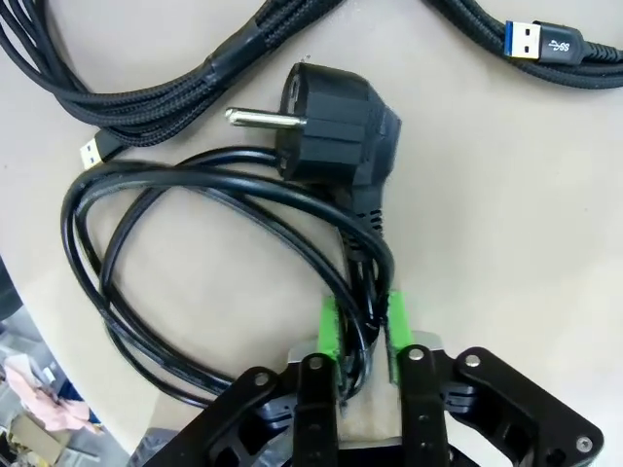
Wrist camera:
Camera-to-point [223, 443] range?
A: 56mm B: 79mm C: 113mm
B
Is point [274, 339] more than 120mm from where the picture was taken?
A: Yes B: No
A
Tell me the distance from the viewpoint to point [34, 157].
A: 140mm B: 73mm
A
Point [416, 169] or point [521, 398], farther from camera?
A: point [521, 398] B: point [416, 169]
B
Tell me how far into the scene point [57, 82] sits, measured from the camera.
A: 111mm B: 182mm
A
